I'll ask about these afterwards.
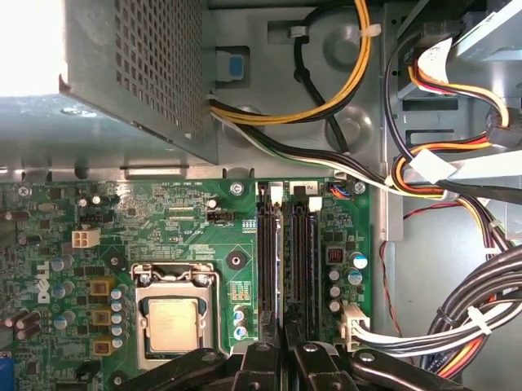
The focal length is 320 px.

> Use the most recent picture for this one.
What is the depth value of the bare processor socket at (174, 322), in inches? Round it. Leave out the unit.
8
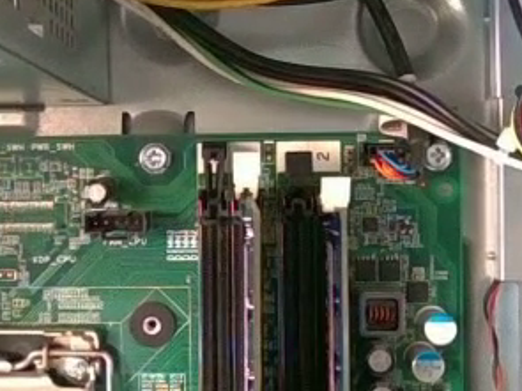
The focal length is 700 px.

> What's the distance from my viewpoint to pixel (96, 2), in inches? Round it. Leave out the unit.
7
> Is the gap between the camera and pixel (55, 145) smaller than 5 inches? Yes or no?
no
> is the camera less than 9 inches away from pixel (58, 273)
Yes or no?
yes
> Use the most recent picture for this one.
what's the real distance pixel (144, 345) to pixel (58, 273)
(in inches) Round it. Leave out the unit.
1
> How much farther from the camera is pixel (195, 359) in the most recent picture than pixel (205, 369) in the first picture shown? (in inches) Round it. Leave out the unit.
3
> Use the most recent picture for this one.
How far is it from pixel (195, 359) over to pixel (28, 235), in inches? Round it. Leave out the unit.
2
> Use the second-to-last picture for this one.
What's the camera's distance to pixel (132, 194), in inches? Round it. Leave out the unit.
8
